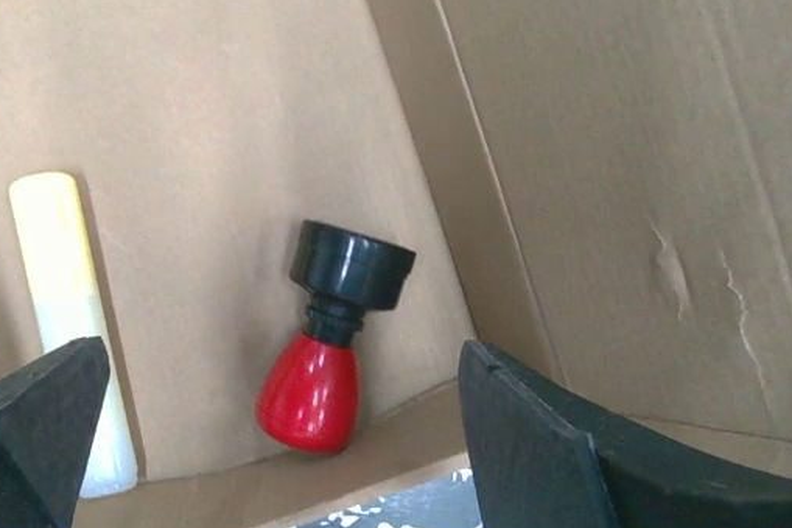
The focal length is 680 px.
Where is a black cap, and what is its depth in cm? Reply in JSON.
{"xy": [352, 268], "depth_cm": 22.1}
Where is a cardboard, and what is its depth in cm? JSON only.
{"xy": [621, 97], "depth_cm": 15.8}
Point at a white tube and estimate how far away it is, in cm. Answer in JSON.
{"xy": [44, 206], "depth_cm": 25.1}
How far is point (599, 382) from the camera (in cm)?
20.0
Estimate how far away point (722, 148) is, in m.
0.137
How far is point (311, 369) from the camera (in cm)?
23.2
